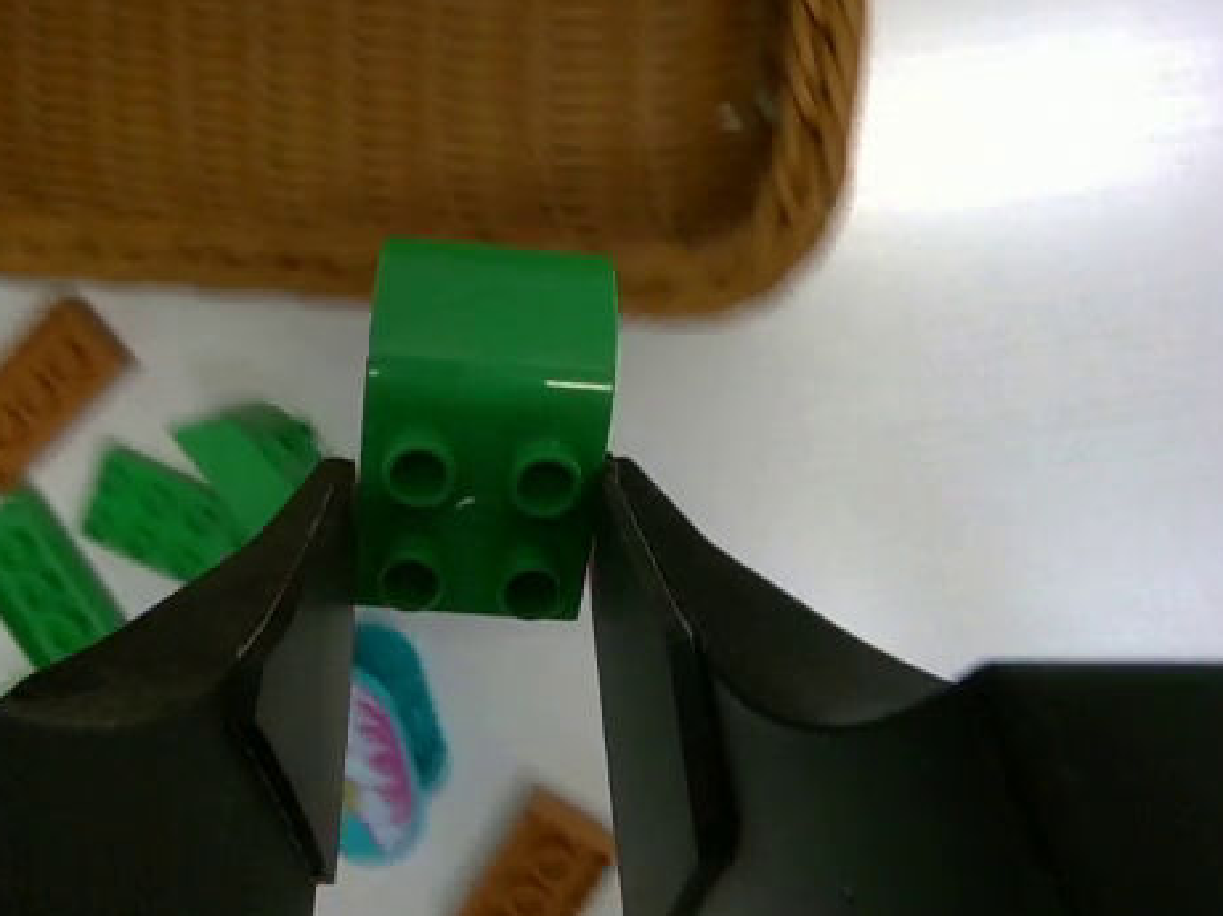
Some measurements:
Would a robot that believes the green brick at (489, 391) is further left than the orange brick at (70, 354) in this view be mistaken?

yes

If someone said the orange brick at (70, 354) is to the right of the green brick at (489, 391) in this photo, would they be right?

no

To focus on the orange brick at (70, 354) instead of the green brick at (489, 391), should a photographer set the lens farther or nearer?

farther

